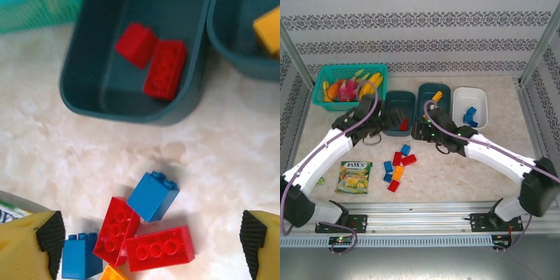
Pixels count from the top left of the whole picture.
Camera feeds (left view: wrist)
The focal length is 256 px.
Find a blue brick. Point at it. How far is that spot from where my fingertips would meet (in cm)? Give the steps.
Where the fingertips would meet: pixel (153, 223), depth ≈ 9.3 cm
Blue brick: pixel (153, 196), depth ≈ 25.0 cm
Forward = object depth - fingertip depth = 25.0 - 9.3 = 15.7 cm
Right of the fingertips ≈ 0.1 cm
Down from the fingertips ≈ 3.2 cm
Distance = √(forward² + right² + down²) = √(15.7² + 0.1² + 3.2²) = 16.0 cm
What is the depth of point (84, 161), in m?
0.34
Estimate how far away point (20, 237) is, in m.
0.07
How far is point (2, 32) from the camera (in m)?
0.48
